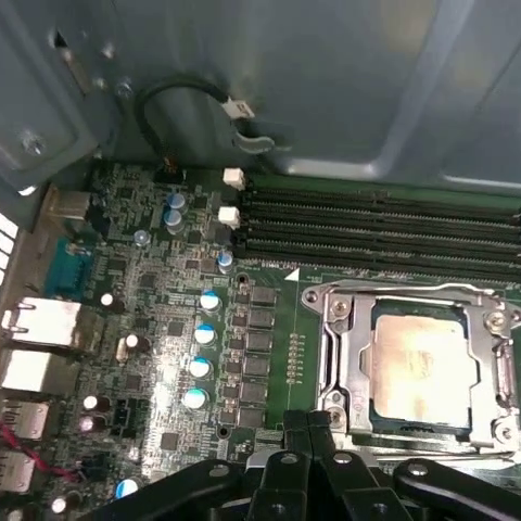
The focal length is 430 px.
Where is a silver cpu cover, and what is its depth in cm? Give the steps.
Pixel: (429, 377)
Edge pixels: (319, 371), (513, 377)
Span in pixels = √((513 - 319)² + (377 - 371)²) = 194 px
Real span ≈ 8.2 cm
Distance from the camera = focal length × real span / span in pixels = 430 × 8.2 / 194 = 18.2 cm
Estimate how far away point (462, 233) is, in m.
0.206
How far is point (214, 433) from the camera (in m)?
0.176
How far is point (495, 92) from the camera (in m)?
0.157
